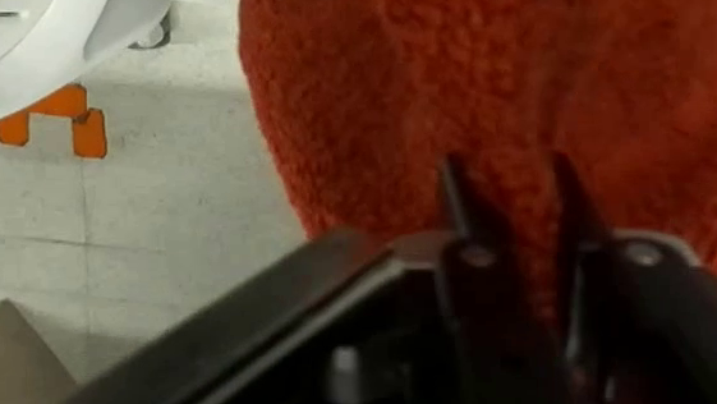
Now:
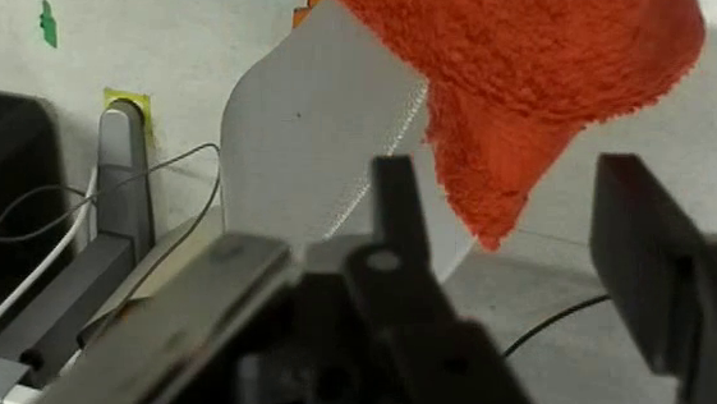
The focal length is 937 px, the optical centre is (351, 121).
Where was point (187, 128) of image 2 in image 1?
out of view
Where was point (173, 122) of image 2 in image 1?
out of view
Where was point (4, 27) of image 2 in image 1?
out of view
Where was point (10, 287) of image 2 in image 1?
out of view
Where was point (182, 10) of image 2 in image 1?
out of view
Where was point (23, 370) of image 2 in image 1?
out of view
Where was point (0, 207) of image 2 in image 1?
out of view
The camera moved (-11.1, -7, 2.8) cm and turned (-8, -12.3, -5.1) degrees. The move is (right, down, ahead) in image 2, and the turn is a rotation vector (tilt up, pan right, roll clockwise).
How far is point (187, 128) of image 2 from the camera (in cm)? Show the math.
Match in image 1: out of view, so can't triangulate
Depth by eye: about 144.2 cm
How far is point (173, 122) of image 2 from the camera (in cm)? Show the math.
Match in image 1: out of view, so can't triangulate
Depth by eye: about 144.7 cm
